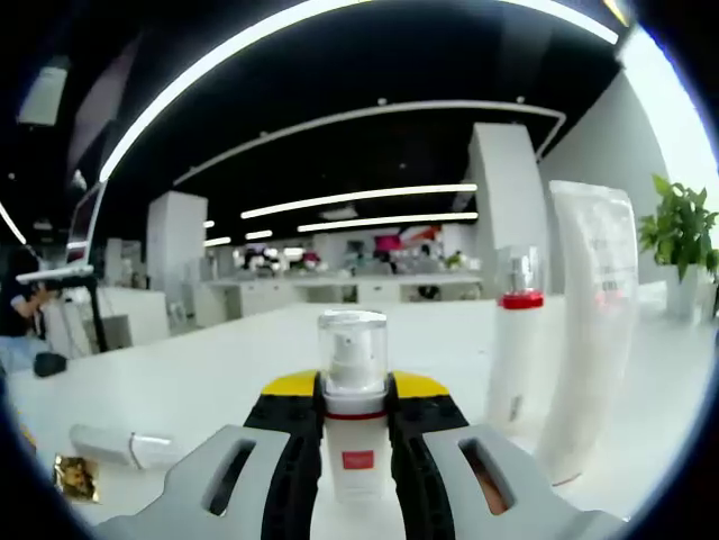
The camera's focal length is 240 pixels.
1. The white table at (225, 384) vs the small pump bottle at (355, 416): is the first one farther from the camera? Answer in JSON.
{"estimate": true}
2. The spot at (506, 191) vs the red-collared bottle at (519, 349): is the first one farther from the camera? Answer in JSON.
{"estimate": true}
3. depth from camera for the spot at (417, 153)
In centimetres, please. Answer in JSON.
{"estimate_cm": 335.8}
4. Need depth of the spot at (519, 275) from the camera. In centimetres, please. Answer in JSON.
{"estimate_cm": 15.8}
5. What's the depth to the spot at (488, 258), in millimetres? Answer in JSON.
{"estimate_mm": 2496}
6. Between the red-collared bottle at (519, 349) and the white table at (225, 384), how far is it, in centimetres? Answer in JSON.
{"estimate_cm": 35.1}
